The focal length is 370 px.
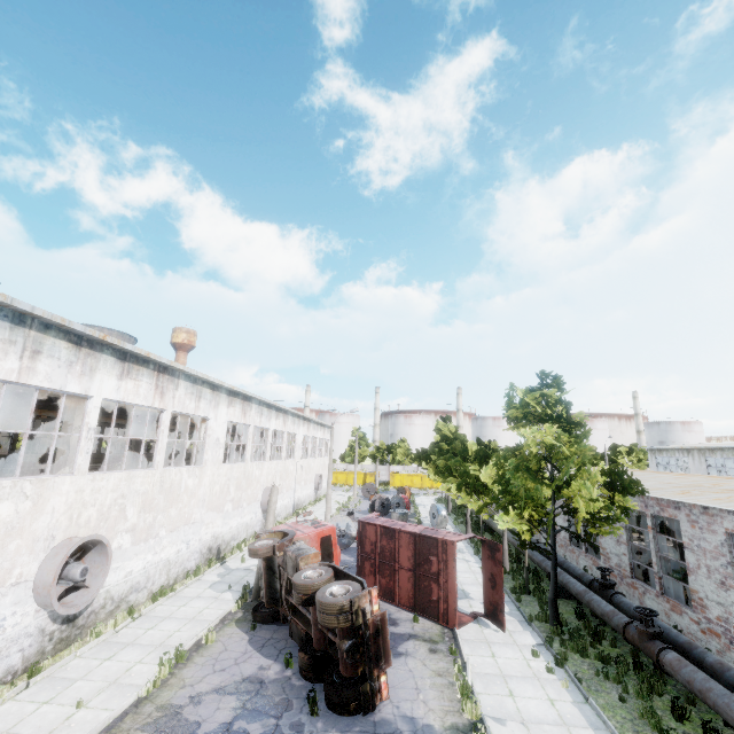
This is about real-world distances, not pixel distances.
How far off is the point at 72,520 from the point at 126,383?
193 inches

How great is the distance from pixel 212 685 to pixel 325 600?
165 inches

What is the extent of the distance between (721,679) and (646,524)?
28.3 metres

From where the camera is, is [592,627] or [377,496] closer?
[592,627]

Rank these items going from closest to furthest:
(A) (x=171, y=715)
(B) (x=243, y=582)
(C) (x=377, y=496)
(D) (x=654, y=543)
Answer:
(A) (x=171, y=715)
(D) (x=654, y=543)
(B) (x=243, y=582)
(C) (x=377, y=496)

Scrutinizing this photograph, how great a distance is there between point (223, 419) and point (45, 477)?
10941 millimetres

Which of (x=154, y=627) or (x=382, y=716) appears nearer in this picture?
(x=382, y=716)

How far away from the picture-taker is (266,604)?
47.3ft

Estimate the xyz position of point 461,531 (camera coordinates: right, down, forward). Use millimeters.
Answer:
(8117, 14119, 31484)

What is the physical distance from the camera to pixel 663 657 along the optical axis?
10.2m

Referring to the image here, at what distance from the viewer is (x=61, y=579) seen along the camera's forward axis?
11.4 metres

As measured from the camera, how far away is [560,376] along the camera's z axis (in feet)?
50.0

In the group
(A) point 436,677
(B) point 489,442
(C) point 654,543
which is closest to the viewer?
(A) point 436,677

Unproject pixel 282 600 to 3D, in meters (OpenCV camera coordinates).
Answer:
(-3.22, 8.92, 14.02)

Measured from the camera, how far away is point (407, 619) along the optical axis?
1455cm

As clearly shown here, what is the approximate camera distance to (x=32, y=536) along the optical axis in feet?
34.8

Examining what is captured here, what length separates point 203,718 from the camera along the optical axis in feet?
29.3

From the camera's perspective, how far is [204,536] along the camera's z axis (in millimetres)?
20031

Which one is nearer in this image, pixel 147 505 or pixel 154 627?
pixel 154 627

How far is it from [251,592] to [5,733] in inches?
363

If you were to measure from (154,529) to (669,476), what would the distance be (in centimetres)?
2685

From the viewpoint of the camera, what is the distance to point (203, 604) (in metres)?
15.3

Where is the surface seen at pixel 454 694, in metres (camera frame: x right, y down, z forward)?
(2.42, 9.05, 10.14)
